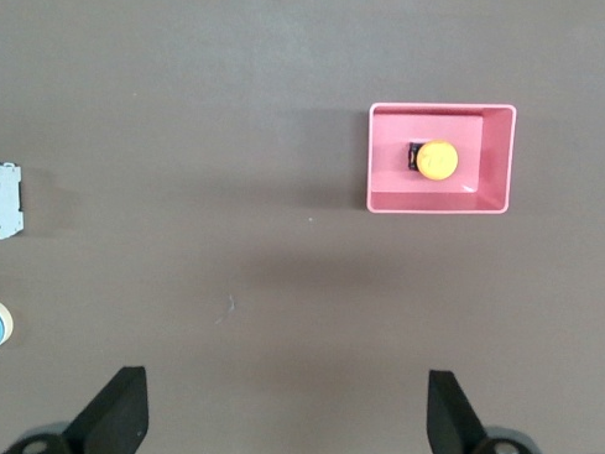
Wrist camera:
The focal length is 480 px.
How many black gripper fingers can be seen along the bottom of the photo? Two
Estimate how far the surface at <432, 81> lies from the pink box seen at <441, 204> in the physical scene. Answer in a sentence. The direct distance between the pink box seen at <441, 204> and the surface at <432, 81> works out to 0.14 m.
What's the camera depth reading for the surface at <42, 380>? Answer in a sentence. The surface at <42, 380> lies at roughly 0.61 m from the camera.
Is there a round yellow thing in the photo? Yes, there is.
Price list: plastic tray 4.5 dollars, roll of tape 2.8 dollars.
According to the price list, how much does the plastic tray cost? 4.5 dollars
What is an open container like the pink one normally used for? It is normally used for holding or storing small items.
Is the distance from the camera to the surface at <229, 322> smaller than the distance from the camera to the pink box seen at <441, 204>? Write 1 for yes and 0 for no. 0
